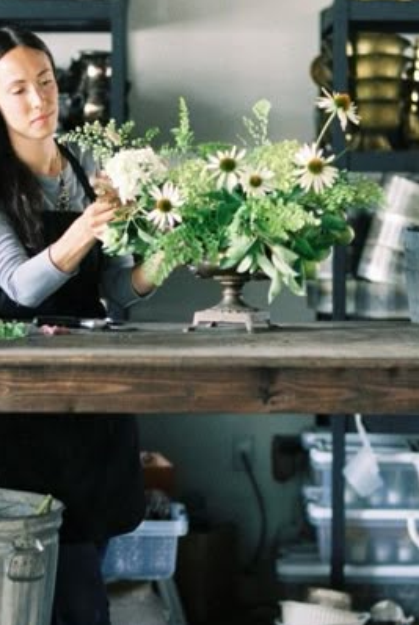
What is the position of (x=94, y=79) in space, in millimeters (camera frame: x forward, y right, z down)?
(6118, -377, -769)

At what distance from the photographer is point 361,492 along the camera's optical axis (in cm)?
618

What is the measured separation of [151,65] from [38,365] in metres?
3.45

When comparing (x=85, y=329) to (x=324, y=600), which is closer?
(x=85, y=329)

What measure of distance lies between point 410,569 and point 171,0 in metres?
2.20

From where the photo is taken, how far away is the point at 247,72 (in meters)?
6.72

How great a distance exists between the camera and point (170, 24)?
22.0 feet

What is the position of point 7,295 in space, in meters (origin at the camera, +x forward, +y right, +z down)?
(4.27, -0.47, -0.04)

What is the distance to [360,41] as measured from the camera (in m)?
6.05

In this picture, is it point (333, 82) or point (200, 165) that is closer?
point (200, 165)

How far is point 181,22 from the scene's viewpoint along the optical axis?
6705 millimetres

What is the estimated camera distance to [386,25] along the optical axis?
6.32 m

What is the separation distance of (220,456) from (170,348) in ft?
10.6

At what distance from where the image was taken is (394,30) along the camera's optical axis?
21.1 ft

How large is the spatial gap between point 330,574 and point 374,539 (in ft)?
0.63

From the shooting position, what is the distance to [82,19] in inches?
240

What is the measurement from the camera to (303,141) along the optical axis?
266 inches

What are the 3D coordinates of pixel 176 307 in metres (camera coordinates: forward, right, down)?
(6.67, -0.12, -0.02)

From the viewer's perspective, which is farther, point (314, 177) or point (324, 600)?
point (324, 600)

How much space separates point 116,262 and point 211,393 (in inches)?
41.1

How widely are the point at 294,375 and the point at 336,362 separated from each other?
81mm
